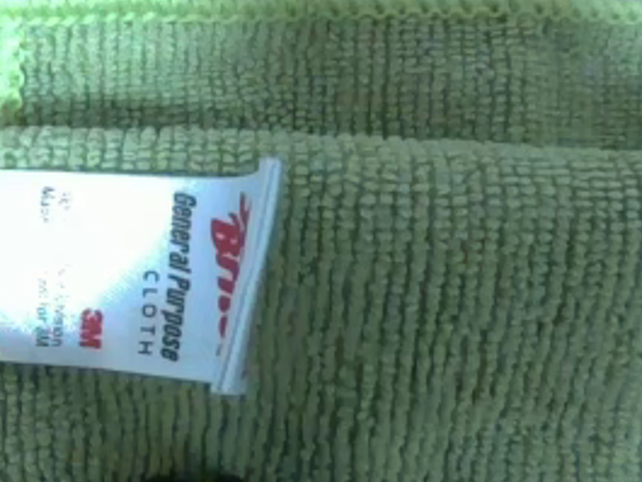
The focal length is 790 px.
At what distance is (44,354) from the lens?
83 millimetres

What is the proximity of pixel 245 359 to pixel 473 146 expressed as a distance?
0.034 metres

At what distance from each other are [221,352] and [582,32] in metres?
0.061

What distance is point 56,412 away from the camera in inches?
3.36

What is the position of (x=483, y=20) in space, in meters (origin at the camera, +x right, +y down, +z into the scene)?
(0.020, -0.028, 0.103)

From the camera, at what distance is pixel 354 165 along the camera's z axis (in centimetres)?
8.7

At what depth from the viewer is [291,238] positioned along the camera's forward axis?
0.281ft

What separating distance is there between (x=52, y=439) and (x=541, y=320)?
56 mm

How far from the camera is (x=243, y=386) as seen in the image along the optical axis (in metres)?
0.087

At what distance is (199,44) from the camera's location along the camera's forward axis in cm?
9.7

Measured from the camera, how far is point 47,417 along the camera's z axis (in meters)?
0.085

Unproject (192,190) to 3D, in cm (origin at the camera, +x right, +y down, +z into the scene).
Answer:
(-1.4, -0.5, 8.2)

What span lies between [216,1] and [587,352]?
0.060 meters

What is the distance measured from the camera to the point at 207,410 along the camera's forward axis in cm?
8.8

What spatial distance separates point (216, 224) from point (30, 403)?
0.097ft

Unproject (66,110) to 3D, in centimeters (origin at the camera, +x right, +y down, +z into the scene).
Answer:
(-3.1, -1.6, 9.3)

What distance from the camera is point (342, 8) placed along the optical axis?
100 millimetres

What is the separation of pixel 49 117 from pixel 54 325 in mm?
27

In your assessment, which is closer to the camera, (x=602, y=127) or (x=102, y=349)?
(x=102, y=349)
